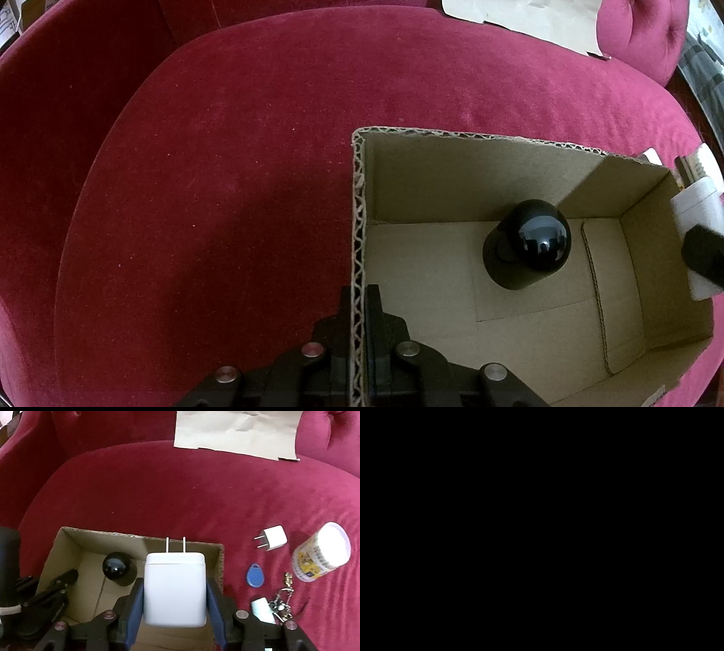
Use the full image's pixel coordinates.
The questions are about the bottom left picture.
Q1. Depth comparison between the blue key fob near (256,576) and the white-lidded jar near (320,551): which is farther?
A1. blue key fob

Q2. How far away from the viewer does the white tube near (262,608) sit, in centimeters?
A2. 17.3

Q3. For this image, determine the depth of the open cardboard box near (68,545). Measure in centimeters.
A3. 20.9

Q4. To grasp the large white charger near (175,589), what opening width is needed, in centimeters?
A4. 4.1

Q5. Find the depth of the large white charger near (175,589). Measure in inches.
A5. 4.1

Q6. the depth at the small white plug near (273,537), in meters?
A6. 0.207

